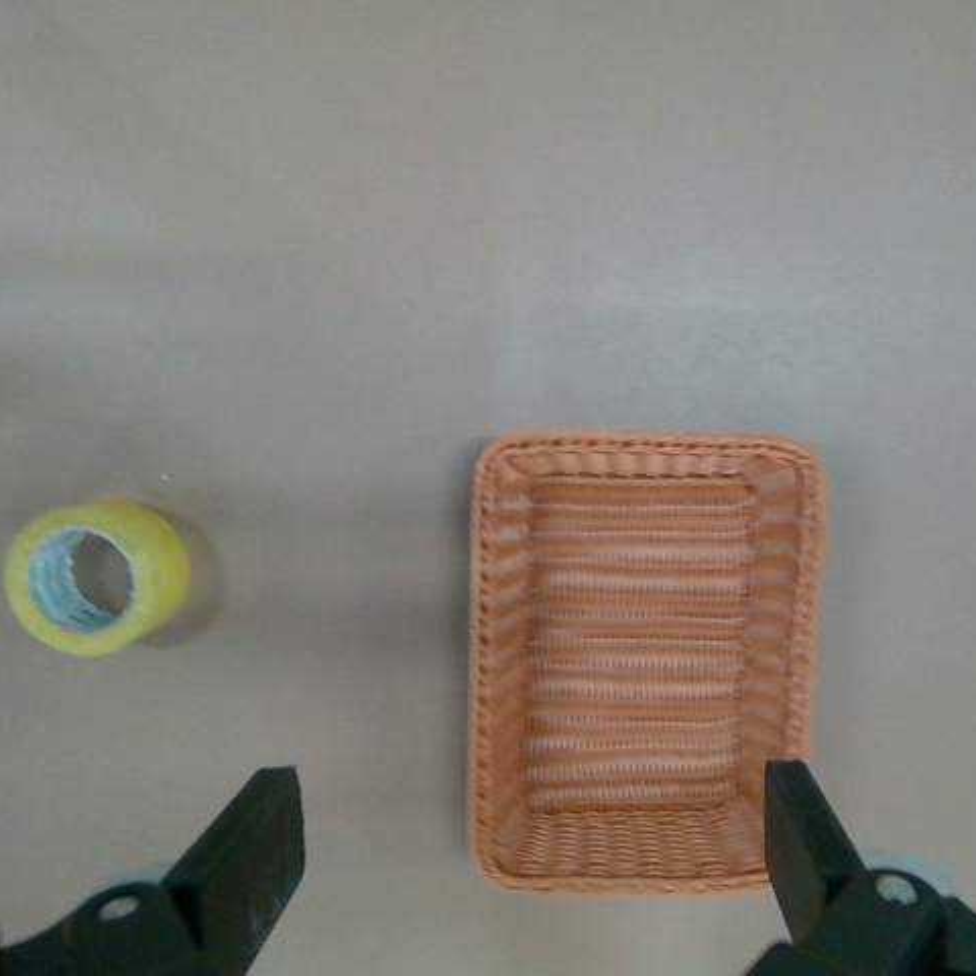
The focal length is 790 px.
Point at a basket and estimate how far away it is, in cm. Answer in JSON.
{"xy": [647, 564], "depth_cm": 61.4}
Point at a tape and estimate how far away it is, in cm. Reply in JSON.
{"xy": [49, 604], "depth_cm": 57.6}
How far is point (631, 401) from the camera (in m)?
0.60
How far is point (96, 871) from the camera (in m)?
0.63
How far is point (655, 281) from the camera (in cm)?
59.6
